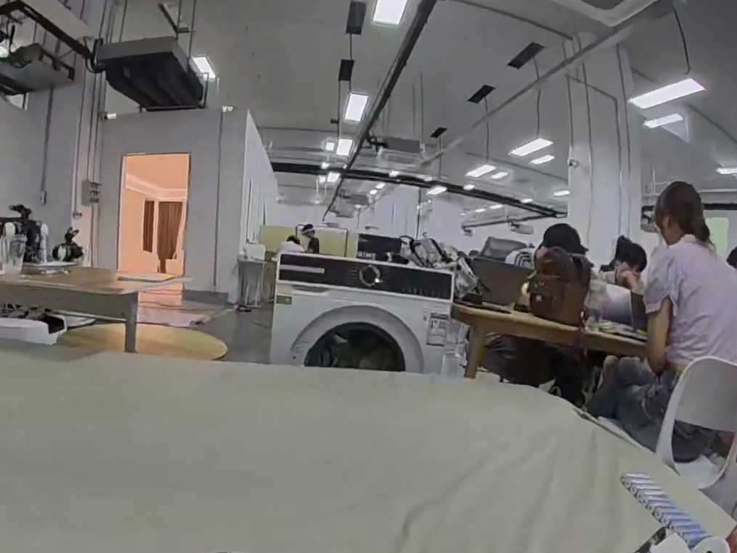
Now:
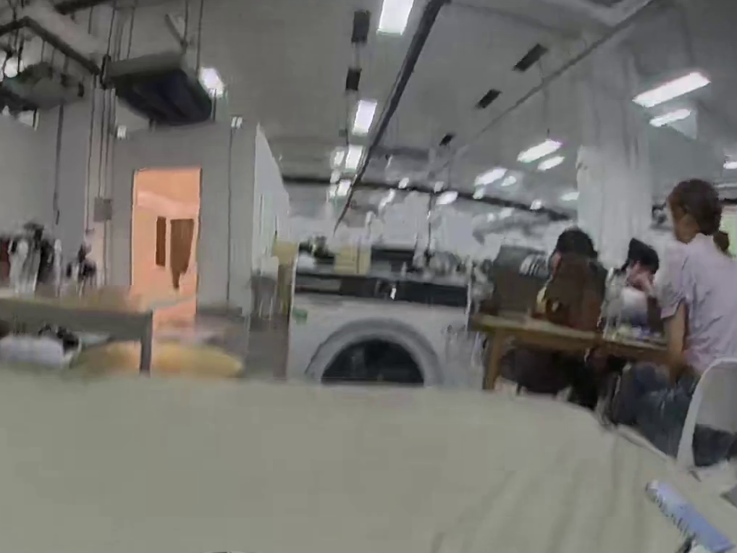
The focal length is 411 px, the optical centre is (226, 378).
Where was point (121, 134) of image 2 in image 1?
[111, 118]
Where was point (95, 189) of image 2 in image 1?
[84, 172]
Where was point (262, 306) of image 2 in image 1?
[248, 292]
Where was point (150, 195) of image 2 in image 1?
[138, 179]
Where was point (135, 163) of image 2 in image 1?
[124, 147]
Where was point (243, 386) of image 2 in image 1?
[227, 370]
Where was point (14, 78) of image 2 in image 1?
[5, 60]
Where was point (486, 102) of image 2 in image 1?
[479, 97]
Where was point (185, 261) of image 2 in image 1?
[172, 245]
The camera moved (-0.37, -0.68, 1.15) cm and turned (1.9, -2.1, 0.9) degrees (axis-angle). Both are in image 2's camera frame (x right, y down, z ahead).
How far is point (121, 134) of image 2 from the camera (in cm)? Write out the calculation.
In image 1: (111, 118)
Lens distortion: too large to triangulate
Estimated depth ≈ 581.9 cm
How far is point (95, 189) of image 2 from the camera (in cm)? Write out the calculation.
In image 1: (84, 172)
Lens distortion: too large to triangulate
Estimated depth ≈ 562.7 cm
